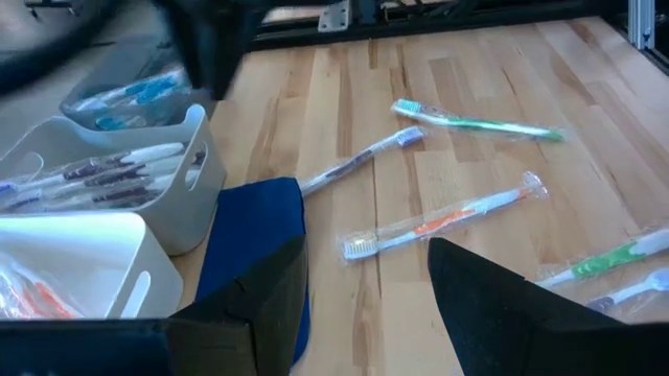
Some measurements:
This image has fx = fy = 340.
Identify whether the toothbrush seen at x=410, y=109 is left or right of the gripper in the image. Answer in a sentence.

For the toothbrush seen at x=410, y=109, it's right.

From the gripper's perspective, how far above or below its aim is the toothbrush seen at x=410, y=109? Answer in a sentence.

That's 0.008 m up, gripper frame.

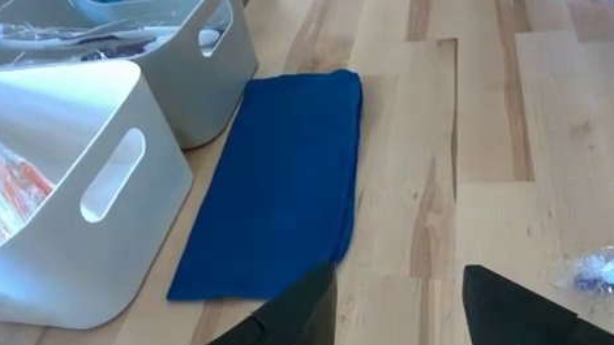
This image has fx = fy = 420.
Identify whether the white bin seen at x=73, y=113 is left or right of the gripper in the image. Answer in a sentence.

For the white bin seen at x=73, y=113, it's left.

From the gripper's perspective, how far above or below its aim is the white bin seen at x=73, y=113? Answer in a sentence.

That's 0.019 m up, gripper frame.

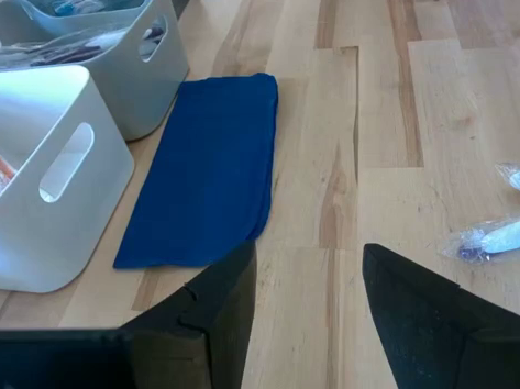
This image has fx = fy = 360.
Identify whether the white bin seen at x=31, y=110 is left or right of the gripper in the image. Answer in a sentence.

For the white bin seen at x=31, y=110, it's left.

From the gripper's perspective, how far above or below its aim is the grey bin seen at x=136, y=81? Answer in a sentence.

That's 0.044 m up, gripper frame.

